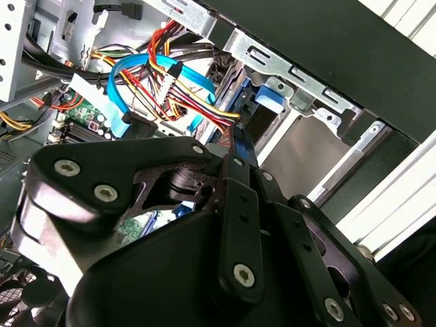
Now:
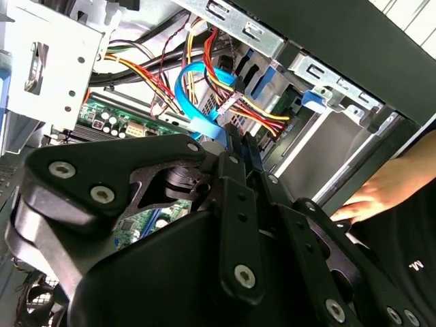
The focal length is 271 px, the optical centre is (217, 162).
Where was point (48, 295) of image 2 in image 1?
[18, 291]
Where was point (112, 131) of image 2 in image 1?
[106, 134]
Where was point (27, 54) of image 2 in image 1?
out of view
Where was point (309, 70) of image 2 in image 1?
[250, 53]
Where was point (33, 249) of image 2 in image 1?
on the gripper
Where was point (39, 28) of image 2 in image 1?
out of view
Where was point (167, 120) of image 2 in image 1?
[163, 131]
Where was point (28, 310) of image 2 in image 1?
out of view
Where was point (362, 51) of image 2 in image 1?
[314, 31]
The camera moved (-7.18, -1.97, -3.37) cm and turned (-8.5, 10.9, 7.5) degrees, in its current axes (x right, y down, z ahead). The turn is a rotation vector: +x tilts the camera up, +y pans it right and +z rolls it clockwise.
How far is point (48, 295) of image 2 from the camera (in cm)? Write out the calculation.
In image 1: (18, 291)
Lens distortion: small
Without the rotation = (18, 291) rotated by (8.5, -10.9, -7.5) degrees = (-37, 292)
Shift in x = -37 − 48 = -85 px
Pixels from centre = -37 − 217 = -254 px
Depth = (focal length × move right − pixels from centre × move ahead) / shift = (271 × (-7.18) − (-254) × (-3.37)) / (-85) = (-1945.78 − 855.98) / (-85) = -2801.76 / (-85) = 33.0 cm
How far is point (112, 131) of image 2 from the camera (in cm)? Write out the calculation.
In image 1: (106, 134)
Lens distortion: small
Without the rotation = (106, 134) rotated by (8.5, -10.9, -7.5) degrees = (30, 108)
Shift in x = 30 − 112 = -82 px
Pixels from centre = 30 − 217 = -187 px
Depth = (focal length × move right − pixels from centre × move ahead) / shift = (271 × (-7.18) − (-187) × (-3.37)) / (-82) = (-1945.78 − 630.19) / (-82) = -2575.97 / (-82) = 31.4 cm
